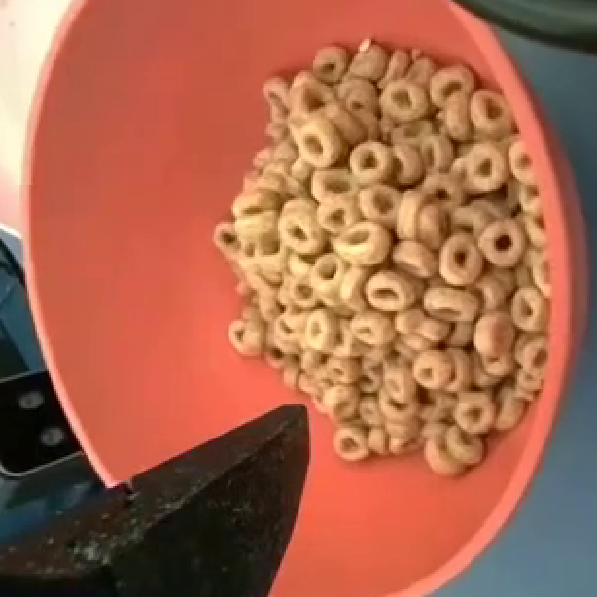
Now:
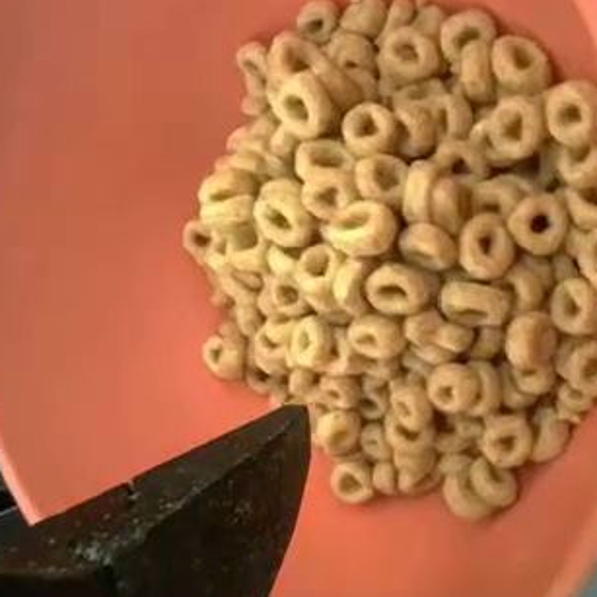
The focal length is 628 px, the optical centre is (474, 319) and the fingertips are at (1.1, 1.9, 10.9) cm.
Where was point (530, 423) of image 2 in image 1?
[494, 399]
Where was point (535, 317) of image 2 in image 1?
[498, 316]
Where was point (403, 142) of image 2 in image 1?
[398, 173]
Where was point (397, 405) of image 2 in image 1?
[389, 382]
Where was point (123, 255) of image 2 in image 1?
[164, 249]
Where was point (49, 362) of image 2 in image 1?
[105, 338]
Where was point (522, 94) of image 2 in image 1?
[492, 139]
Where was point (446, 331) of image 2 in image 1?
[428, 325]
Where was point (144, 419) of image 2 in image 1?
[180, 387]
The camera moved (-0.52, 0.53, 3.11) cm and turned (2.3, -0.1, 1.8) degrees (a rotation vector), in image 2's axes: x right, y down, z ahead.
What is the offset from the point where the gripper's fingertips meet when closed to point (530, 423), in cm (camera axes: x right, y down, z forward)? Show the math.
Match in image 1: (494, 399)
Lens distortion: small
Corrected for the turn = (494, 399) rotated by (-2.3, 0.1, -1.8) degrees = (498, 424)
Parallax in x = 498 - 530 = -32 px
Pixels from centre = 498 - 474 = 24 px
Depth = (focal length × move right - pixels from centre × move ahead) / parallax = (628 × (-0.52) - 24 × 3.11) / (-32) = (-326.56 - 74.64) / (-32) = -401.2 / (-32) = 12.5 cm
Right of the camera = (x - centre x) × depth / focal length = (530 - 474) × 12.5 / 628 = 1.1 cm
Down from the camera = (y - centre y) × depth / focal length = (423 - 319) × 12.5 / 628 = 2.1 cm
From the fingertips = (right, down, depth) - fingertips = (1.1, 2.1, 12.5) - (1.1, 1.9, 10.9) = (0.0, 0.2, 1.6) cm
Would the fingertips close on that exact spot? maybe
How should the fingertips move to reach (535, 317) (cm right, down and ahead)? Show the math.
Match in image 1: (498, 316)
Lens distortion: small
Corrected for the turn = (498, 316) rotated by (-2.3, 0.1, -1.8) degrees = (499, 340)
Parallax in x = 499 - 535 = -36 px
Pixels from centre = 499 - 474 = 25 px
Depth = (focal length × move right - pixels from centre × move ahead) / parallax = (628 × (-0.52) - 25 × 3.11) / (-36) = (-326.56 - 77.75) / (-36) = -404.31 / (-36) = 11.2 cm
Right of the camera = (x - centre x) × depth / focal length = (535 - 474) × 11.2 / 628 = 1.1 cm
Down from the camera = (y - centre y) × depth / focal length = (317 - 319) × 11.2 / 628 = 0.0 cm
From the fingertips = (right, down, depth) - fingertips = (1.1, 0.0, 11.2) - (1.1, 1.9, 10.9) = (0.0, -1.9, 0.3) cm
Would the fingertips close on that exact spot? maybe
